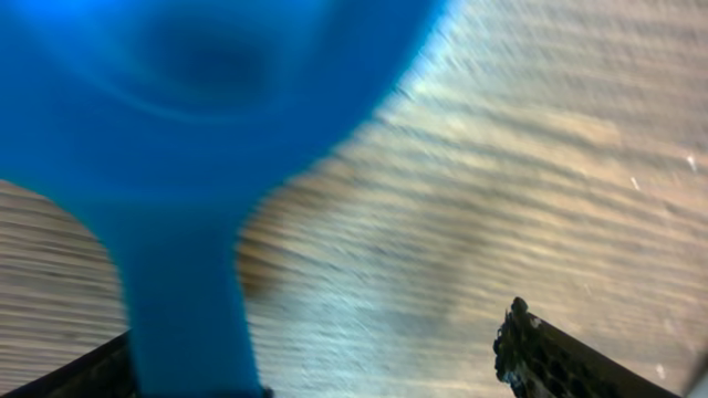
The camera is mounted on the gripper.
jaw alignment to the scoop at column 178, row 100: left by 4.4 cm; up by 5.5 cm
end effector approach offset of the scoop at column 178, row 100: 2.3 cm
